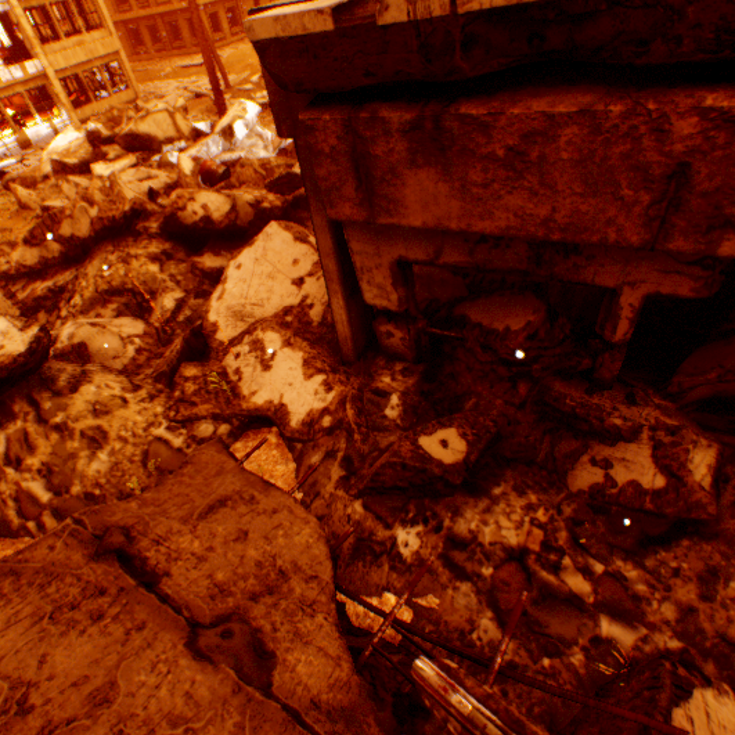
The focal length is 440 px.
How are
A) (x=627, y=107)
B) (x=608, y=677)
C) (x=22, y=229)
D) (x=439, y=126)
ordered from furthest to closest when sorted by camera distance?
(x=22, y=229)
(x=608, y=677)
(x=439, y=126)
(x=627, y=107)

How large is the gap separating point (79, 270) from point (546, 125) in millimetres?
6775

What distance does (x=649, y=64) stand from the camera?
5.75 feet

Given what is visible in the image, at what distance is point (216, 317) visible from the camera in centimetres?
517

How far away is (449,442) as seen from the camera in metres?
3.23

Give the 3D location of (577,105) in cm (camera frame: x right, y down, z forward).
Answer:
(85, -107, 190)

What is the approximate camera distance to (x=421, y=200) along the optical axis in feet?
8.33

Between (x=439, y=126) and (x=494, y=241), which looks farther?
(x=494, y=241)

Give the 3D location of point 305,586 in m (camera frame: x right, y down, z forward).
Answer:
(-0.33, 1.14, 2.27)

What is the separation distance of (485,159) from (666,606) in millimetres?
2683

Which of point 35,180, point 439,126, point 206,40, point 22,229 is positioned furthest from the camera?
point 206,40

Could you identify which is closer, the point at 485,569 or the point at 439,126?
the point at 439,126

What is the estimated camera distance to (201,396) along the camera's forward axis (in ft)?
14.4

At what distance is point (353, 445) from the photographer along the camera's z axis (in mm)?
3673

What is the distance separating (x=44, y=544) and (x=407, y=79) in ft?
10.1

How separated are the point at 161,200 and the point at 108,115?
11.5m

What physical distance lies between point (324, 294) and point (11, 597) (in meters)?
3.72

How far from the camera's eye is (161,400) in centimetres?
436

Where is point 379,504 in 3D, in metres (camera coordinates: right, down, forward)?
(0.08, 1.01, 3.25)

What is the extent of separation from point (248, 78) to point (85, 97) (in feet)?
33.3

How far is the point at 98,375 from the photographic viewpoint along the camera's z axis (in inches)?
172

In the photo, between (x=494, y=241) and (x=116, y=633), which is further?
(x=494, y=241)

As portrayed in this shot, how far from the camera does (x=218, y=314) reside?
5.19 meters
